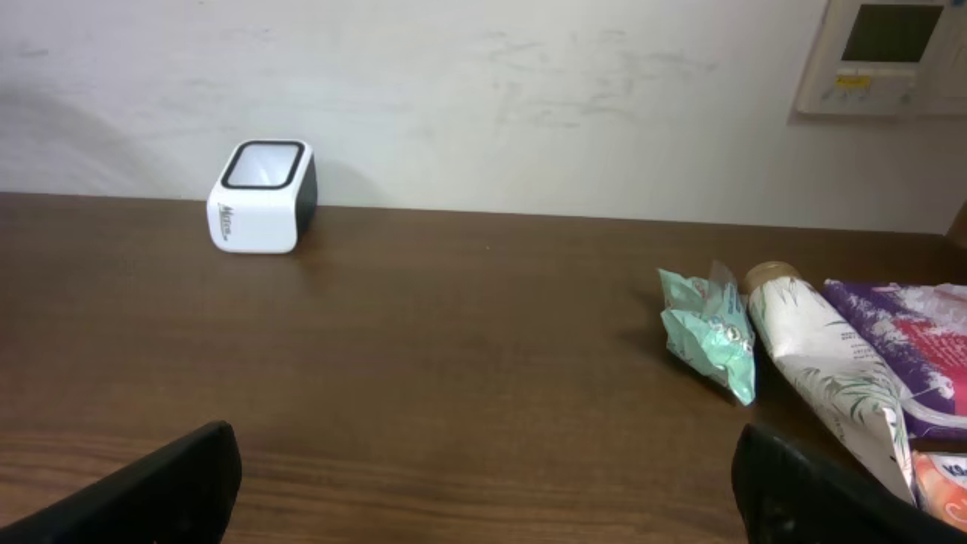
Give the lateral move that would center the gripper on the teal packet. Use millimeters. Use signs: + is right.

+161

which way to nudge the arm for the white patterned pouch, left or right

right

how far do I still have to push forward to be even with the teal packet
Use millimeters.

229

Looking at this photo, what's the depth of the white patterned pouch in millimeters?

325

